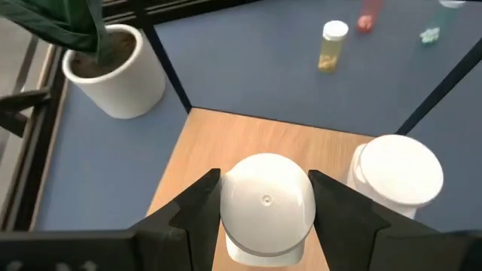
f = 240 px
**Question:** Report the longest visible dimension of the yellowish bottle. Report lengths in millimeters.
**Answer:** 65 millimeters.

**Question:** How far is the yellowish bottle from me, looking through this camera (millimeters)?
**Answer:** 273 millimeters.

